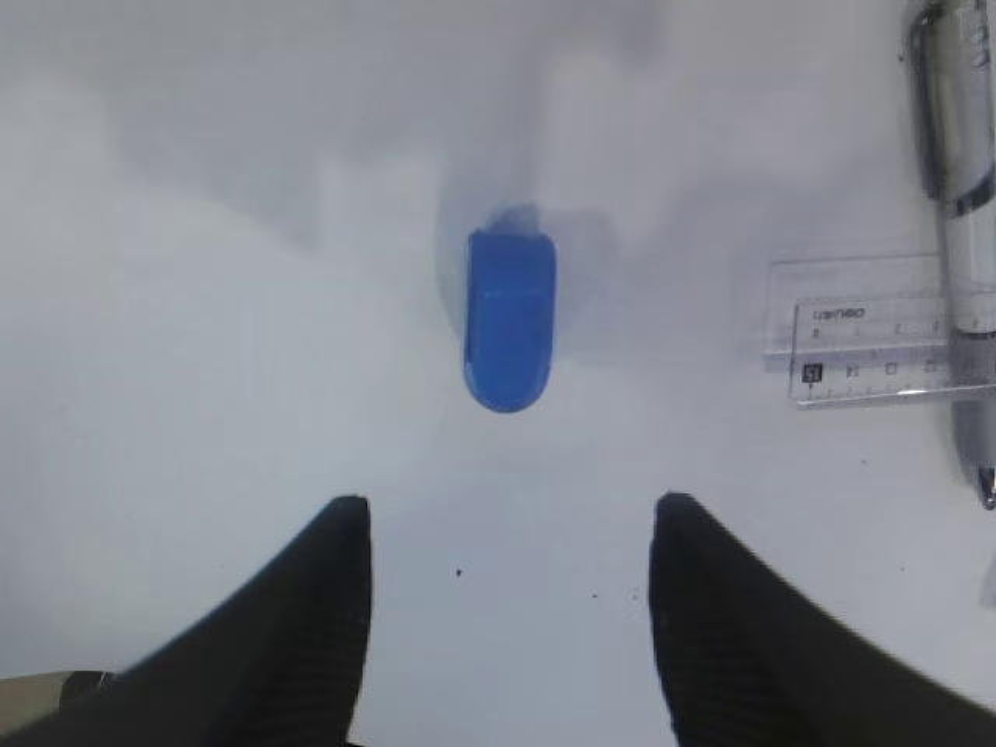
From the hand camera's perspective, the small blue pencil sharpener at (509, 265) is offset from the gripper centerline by 3.1 cm up.
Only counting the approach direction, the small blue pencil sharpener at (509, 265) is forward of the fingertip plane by 5.8 cm.
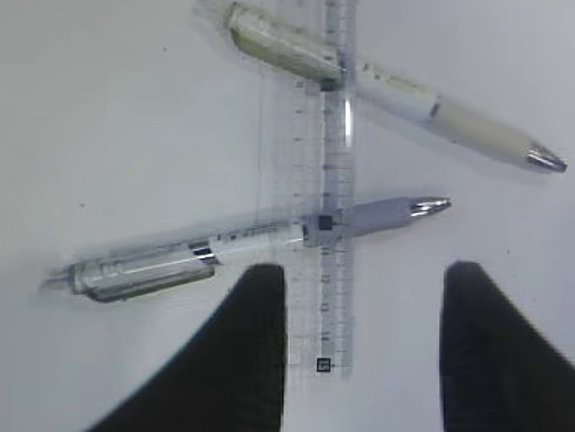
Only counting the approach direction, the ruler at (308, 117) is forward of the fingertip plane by 15.8 cm.
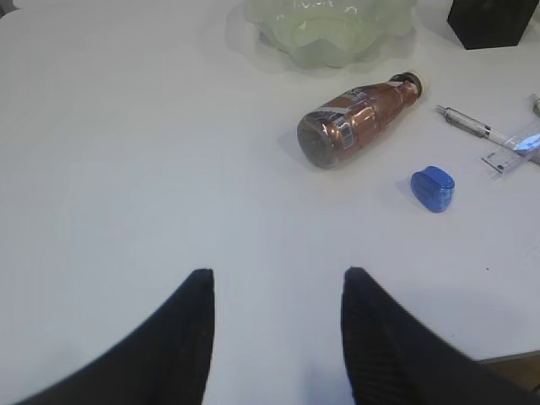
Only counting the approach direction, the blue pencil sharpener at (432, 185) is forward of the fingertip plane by 25.6 cm.
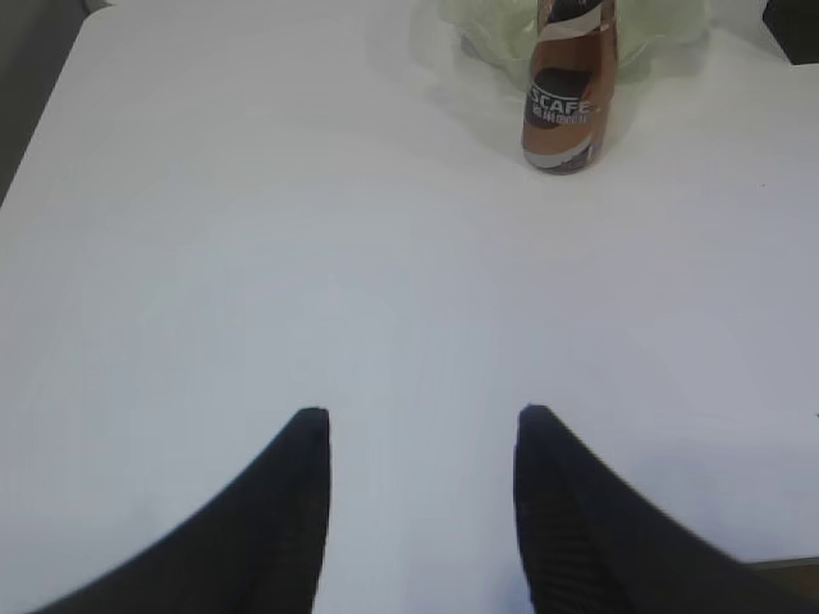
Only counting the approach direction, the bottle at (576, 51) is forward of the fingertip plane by 31.5 cm.
